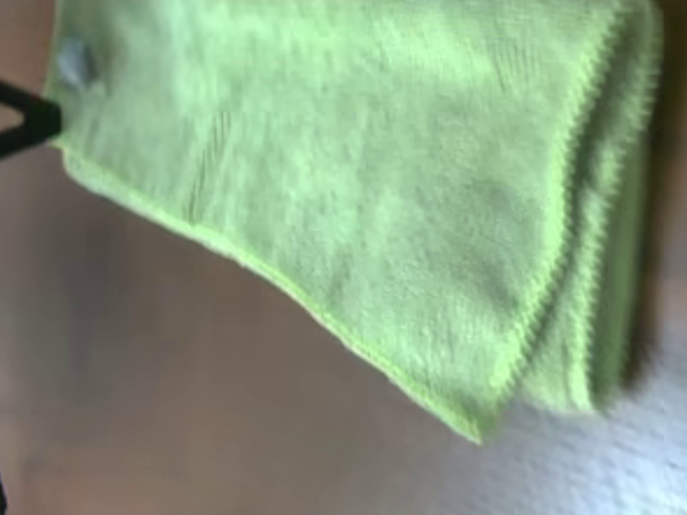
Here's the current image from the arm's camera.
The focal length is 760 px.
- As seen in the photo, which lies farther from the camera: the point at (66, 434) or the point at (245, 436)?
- the point at (66, 434)
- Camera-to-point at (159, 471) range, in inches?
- about 13.6 inches
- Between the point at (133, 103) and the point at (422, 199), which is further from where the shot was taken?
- the point at (133, 103)
